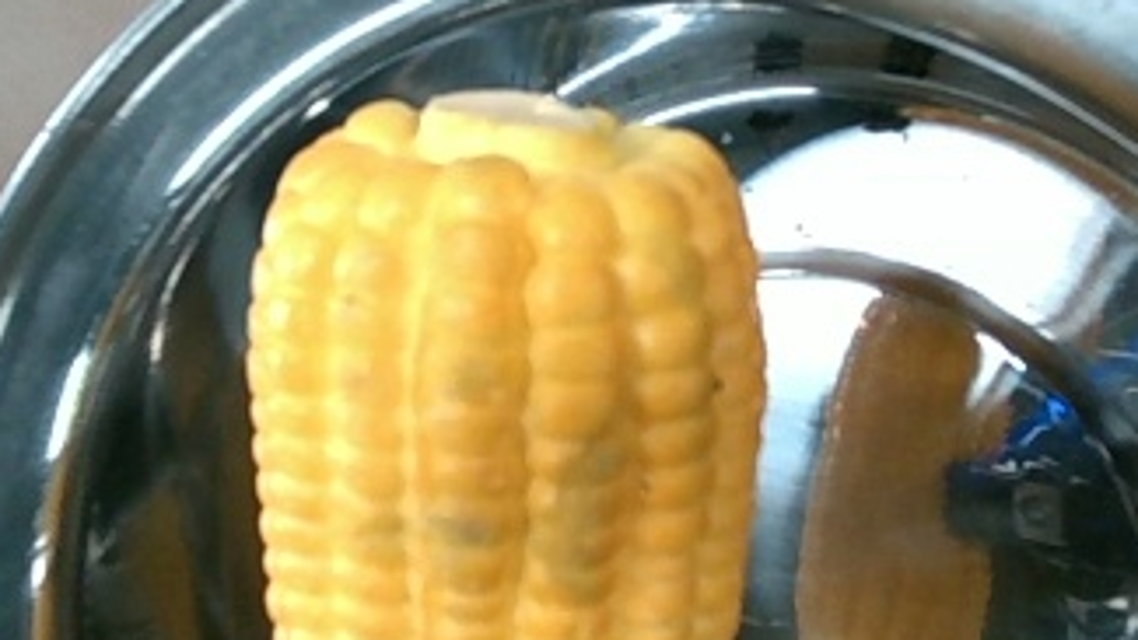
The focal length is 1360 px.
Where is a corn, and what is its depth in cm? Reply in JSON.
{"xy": [495, 449], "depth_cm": 11.3}
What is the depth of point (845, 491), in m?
0.26
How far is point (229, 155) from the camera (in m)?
0.19
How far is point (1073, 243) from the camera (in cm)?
22.8
